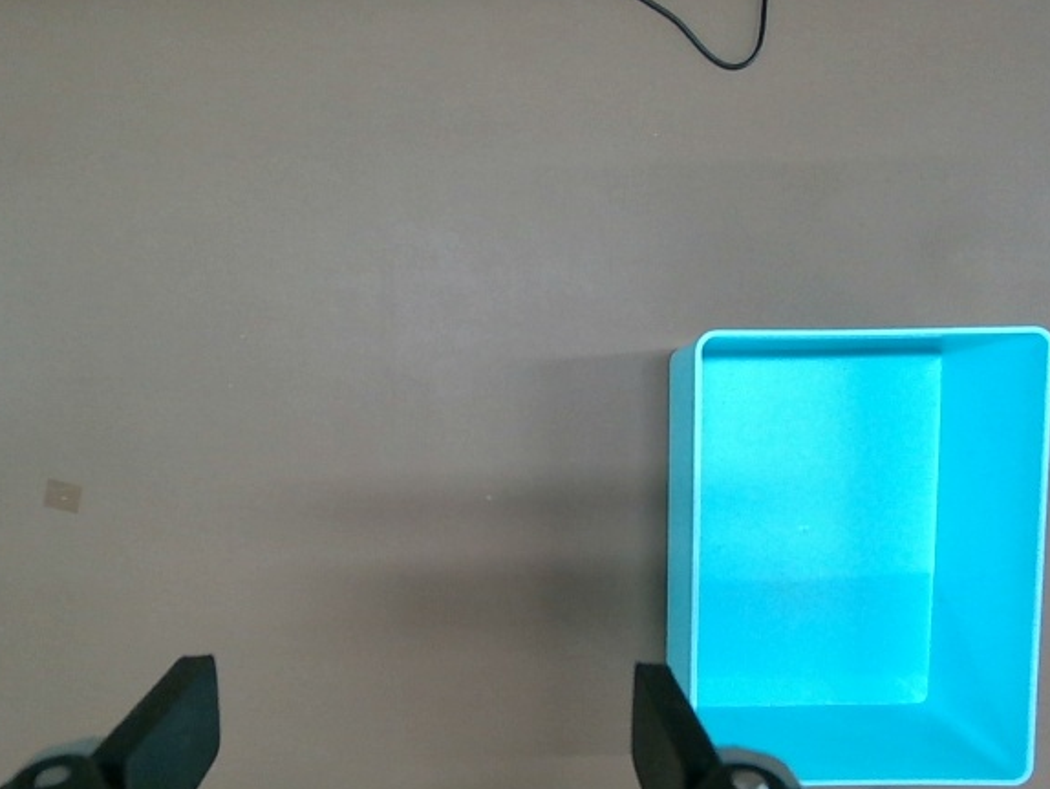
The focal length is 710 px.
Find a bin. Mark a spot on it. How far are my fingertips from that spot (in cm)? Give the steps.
Where the fingertips would meet: at (431, 680), depth ≈ 16.4 cm
Bin: at (988, 548), depth ≈ 52.1 cm
Forward = object depth − fingertip depth = 52.1 − 16.4 = 35.7 cm
Right of the fingertips ≈ 39.0 cm
Down from the fingertips ≈ 3.4 cm
Distance = √(forward² + right² + down²) = √(35.7² + 39.0² + 3.4²) = 53.0 cm
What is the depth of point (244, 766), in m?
0.601
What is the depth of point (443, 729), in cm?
59.7
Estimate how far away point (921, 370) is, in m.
0.570
